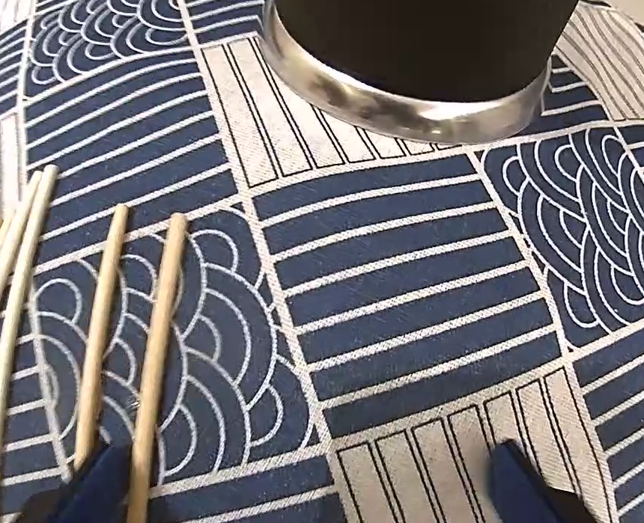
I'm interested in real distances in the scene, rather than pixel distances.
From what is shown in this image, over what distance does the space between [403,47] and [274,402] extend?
0.348ft

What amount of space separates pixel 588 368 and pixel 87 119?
188 millimetres

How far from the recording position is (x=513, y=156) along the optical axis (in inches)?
5.77

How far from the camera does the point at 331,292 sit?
0.413 feet

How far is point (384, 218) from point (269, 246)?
1.36 inches

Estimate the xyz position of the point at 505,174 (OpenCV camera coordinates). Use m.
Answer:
(0.061, -0.030, 0.143)

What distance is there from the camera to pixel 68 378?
0.11 m

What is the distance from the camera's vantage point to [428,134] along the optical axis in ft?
0.48

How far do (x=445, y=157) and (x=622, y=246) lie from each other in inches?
2.75

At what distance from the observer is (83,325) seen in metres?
0.12

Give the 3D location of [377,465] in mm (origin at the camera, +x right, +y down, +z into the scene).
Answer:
(15, 52, 109)

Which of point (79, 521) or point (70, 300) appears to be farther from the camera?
point (70, 300)

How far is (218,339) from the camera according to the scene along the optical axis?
0.12 m

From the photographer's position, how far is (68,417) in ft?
0.36

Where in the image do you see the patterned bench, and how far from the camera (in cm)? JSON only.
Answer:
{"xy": [451, 287], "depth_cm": 12.8}

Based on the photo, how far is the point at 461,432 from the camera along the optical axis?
0.11 meters

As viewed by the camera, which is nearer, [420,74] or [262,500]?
[262,500]

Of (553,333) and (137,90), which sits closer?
(553,333)
